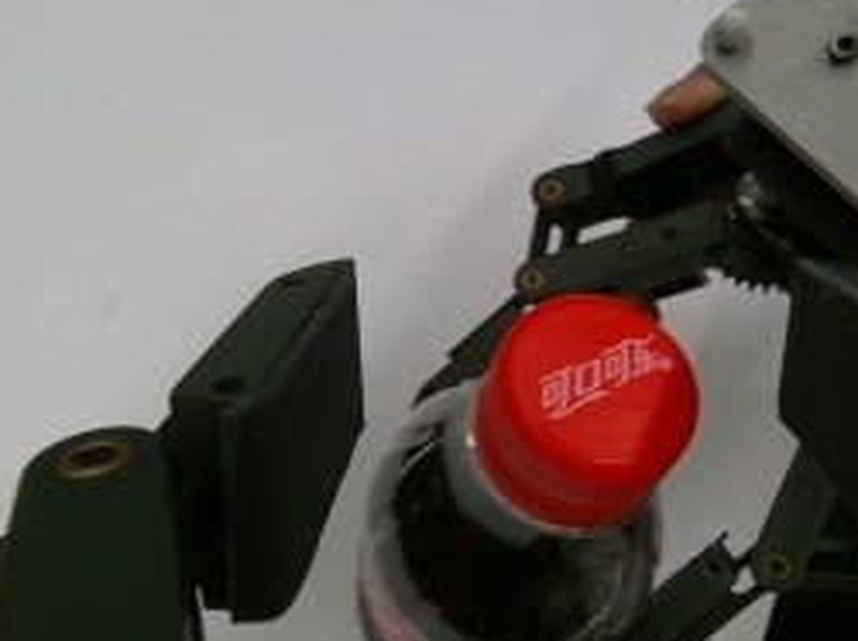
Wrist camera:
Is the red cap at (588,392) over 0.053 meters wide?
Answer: Nope
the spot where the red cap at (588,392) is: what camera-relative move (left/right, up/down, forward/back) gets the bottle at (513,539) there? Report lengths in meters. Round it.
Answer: Right by 0.01 meters, up by 0.03 meters, back by 0.02 meters
